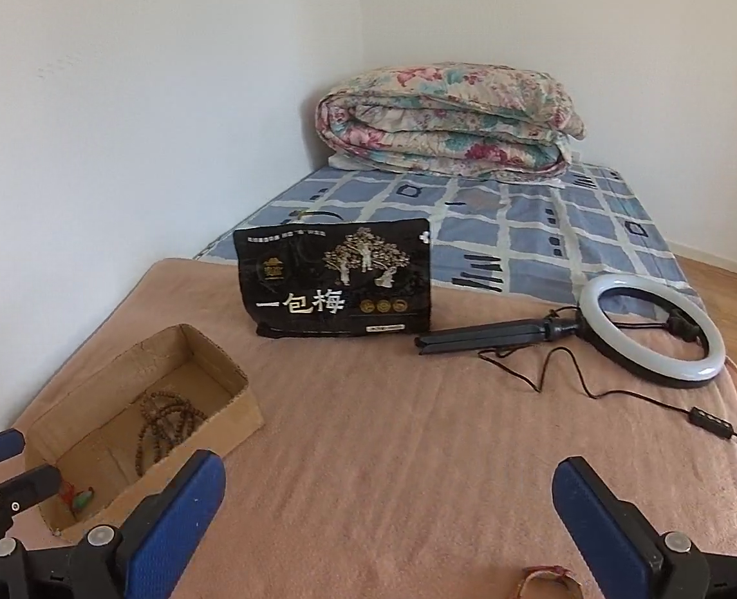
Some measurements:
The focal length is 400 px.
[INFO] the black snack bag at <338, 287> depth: 48.1 centimetres
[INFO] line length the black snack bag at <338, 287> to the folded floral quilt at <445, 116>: 75.2 centimetres
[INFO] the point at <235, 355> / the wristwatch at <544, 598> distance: 44.3 centimetres
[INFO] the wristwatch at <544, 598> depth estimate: 22.2 centimetres
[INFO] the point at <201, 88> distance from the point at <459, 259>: 64.1 centimetres
